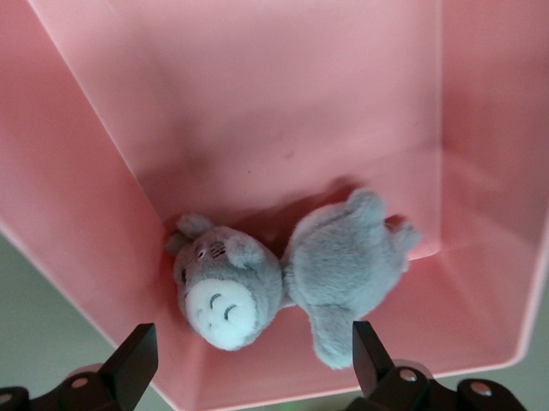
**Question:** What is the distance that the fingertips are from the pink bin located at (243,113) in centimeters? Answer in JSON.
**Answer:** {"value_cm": 13.1}

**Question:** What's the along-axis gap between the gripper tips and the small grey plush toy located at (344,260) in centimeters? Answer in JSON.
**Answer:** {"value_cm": 4.5}

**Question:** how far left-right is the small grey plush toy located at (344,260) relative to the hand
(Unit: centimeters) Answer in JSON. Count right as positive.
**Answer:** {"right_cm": 5.3}

